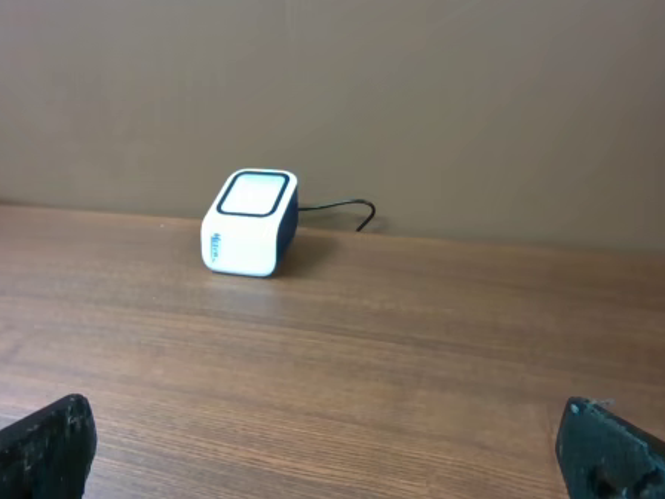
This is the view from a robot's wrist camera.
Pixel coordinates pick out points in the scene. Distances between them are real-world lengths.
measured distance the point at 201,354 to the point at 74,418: 13 in.
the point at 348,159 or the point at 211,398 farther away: The point at 348,159.
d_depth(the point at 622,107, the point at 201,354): 4 in.
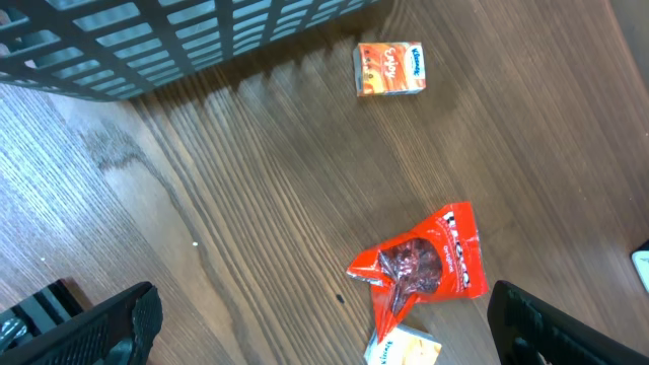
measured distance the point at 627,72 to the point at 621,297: 12 in.
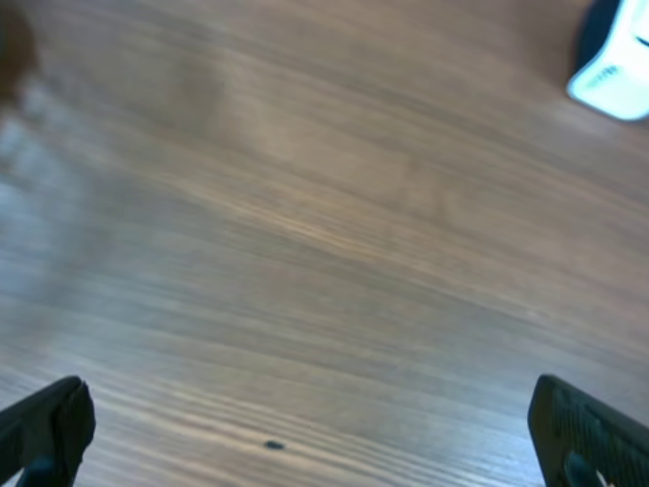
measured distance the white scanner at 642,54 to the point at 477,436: 14 in.
